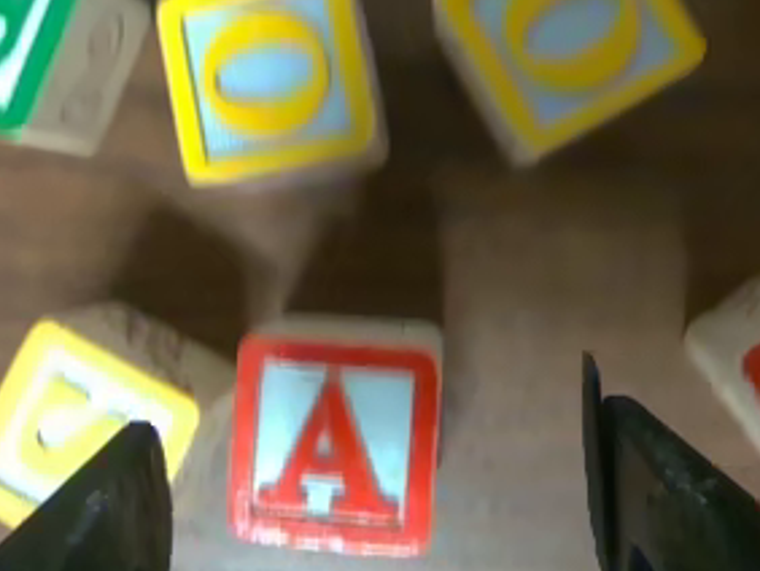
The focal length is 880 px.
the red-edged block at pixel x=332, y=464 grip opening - 0.029 m
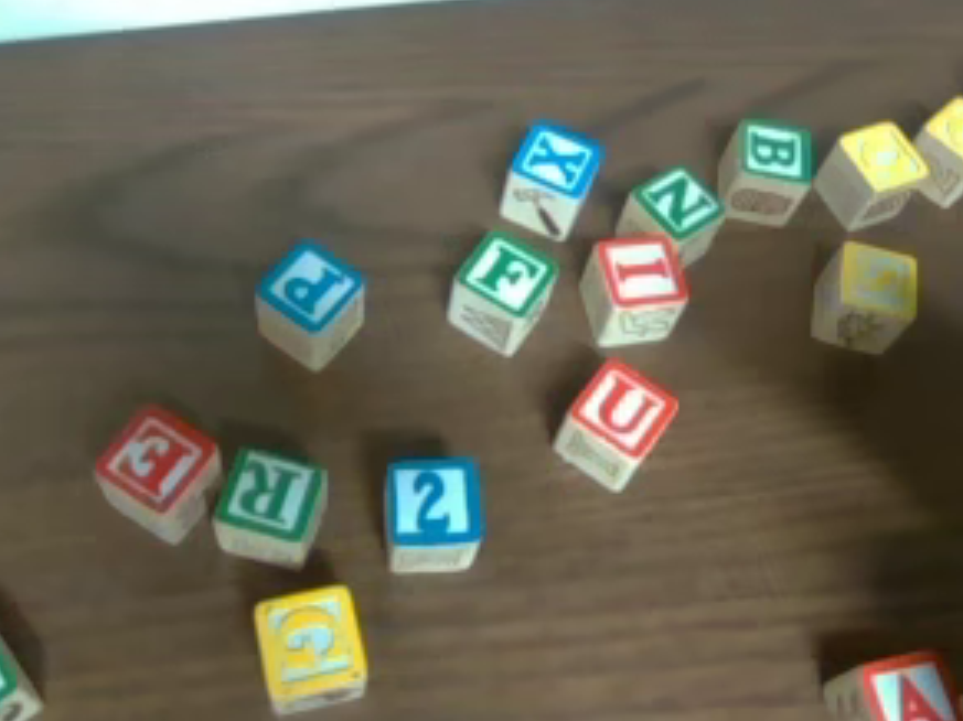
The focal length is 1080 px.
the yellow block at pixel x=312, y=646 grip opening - 0.030 m
